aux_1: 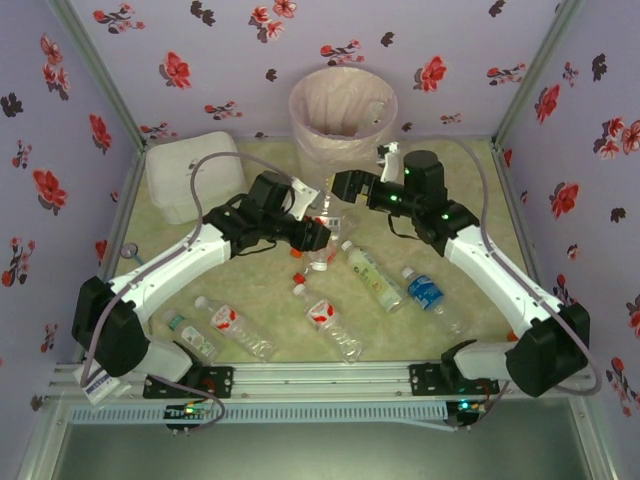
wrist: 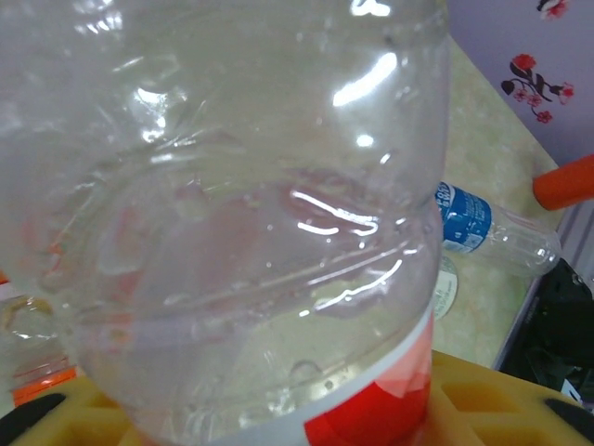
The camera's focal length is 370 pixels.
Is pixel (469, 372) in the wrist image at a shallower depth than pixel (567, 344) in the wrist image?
yes

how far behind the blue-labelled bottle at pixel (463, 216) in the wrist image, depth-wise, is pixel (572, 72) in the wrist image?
Depth difference is 185 mm.

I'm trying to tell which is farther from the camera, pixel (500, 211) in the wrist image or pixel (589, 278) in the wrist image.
Pixel (589, 278) in the wrist image sits farther back.

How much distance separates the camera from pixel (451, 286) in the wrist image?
That's 301 mm.

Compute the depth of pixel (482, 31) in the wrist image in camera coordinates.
The camera is 563 mm from pixel (482, 31) in the wrist image.

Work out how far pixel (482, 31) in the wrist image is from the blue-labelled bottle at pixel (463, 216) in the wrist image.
About 394 mm.

